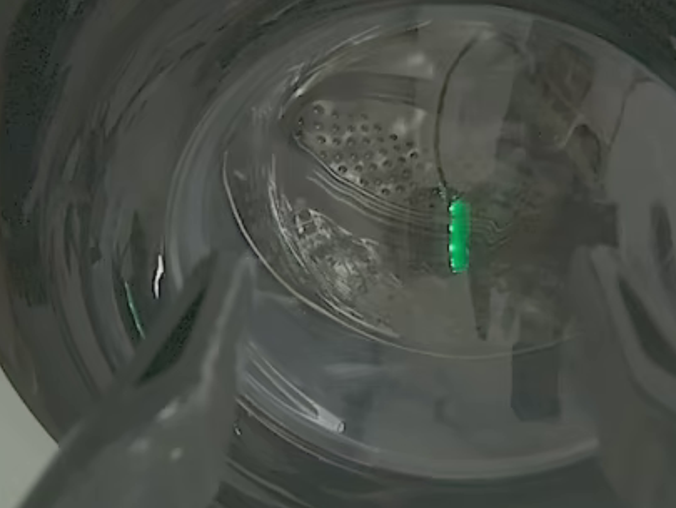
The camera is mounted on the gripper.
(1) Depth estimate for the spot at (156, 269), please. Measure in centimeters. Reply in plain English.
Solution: Measured from the camera, the spot at (156, 269) is 45.8 centimeters away.
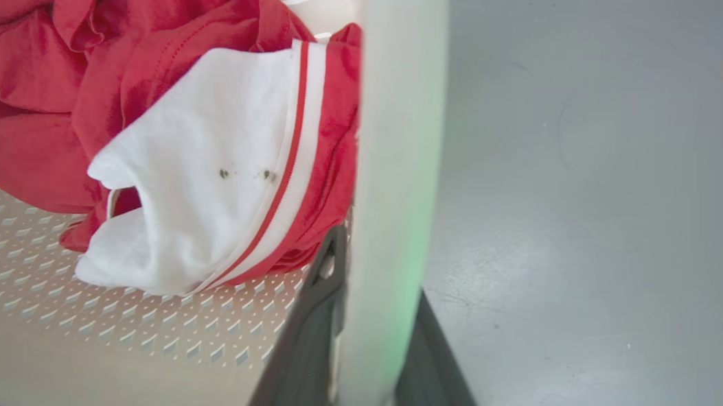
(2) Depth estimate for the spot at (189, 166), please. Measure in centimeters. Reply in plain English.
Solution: Measured from the camera, the spot at (189, 166) is 16.6 centimeters away.
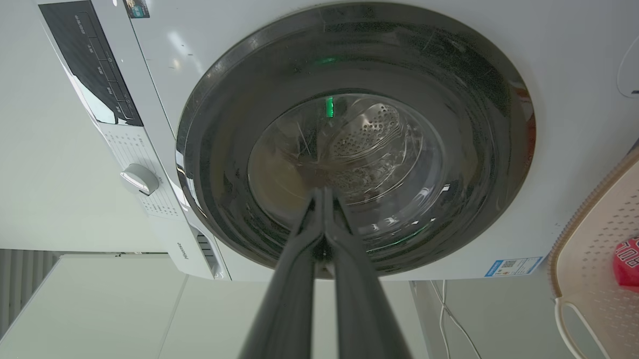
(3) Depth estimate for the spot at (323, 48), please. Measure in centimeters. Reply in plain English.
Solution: Measured from the camera, the spot at (323, 48) is 27.1 centimeters away.
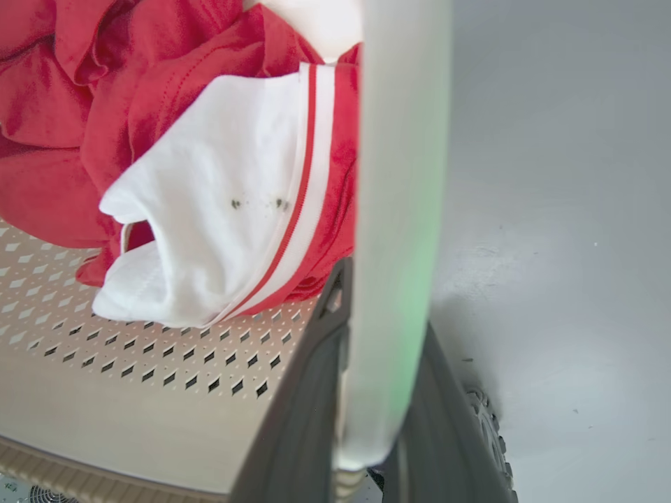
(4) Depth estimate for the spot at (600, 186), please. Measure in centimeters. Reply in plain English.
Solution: Measured from the camera, the spot at (600, 186) is 29.4 centimeters away.
